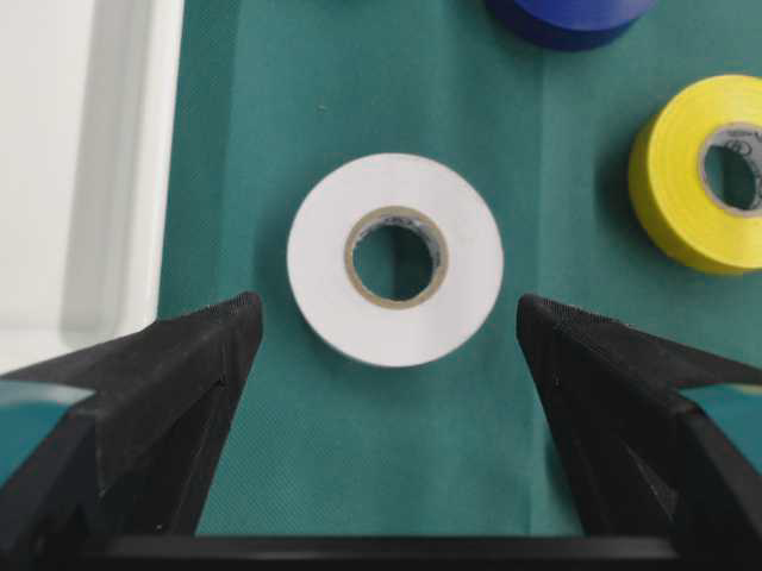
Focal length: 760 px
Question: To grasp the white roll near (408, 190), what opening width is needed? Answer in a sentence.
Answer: Side to side, the width of the white roll near (408, 190) is about 7.6 cm.

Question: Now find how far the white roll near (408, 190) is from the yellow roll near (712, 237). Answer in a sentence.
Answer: The direct distance between the yellow roll near (712, 237) and the white roll near (408, 190) works out to 11.4 cm.

